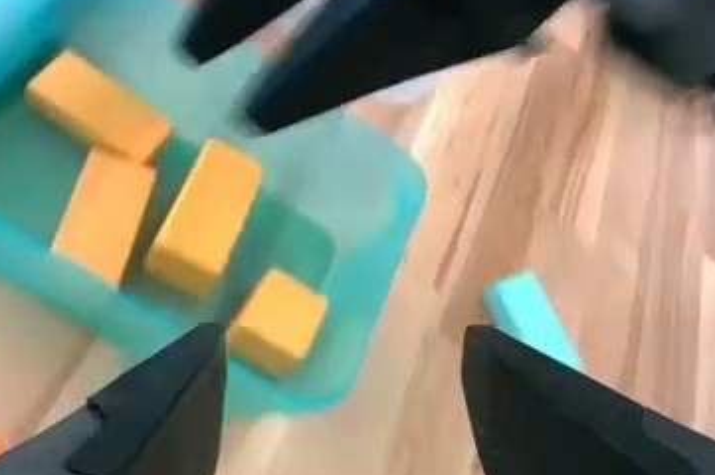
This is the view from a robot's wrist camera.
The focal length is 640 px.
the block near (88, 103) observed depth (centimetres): 28.7
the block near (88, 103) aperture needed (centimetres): 3.3
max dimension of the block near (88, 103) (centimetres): 6.1
